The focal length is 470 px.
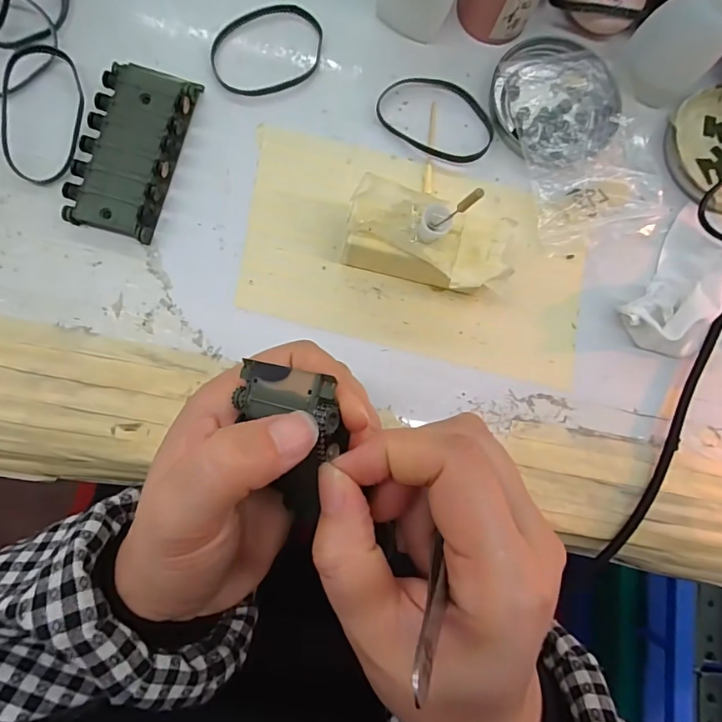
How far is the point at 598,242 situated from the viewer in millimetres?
278

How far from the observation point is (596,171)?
0.888ft

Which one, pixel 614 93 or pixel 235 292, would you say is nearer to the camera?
pixel 235 292

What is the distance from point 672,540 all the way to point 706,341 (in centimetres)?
11.5

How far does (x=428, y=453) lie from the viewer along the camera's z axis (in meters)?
0.141

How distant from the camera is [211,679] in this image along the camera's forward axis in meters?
0.189

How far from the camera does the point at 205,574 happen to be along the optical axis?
0.524 ft

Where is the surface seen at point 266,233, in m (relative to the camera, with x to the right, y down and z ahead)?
(-0.052, -0.070, 0.259)

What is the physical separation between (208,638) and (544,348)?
0.222m

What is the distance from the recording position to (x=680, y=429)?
0.868 ft

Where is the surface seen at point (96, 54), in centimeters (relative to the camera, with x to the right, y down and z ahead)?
(-14.5, -16.8, 25.8)

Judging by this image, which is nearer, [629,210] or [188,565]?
[188,565]

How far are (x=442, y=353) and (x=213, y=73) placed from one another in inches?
8.07

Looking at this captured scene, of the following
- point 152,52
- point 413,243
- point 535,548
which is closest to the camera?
point 535,548

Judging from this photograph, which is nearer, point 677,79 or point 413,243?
point 413,243

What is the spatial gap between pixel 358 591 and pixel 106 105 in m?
0.263

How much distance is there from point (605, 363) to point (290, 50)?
259 mm

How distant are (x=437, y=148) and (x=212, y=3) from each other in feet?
0.507

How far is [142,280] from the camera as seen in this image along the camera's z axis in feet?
0.821

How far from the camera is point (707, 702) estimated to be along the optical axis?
0.416 meters

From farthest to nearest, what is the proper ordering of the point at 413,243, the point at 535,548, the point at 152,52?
the point at 152,52, the point at 413,243, the point at 535,548

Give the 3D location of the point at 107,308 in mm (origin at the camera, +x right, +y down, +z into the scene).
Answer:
(-132, -27, 247)

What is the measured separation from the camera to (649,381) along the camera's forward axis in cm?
27.4
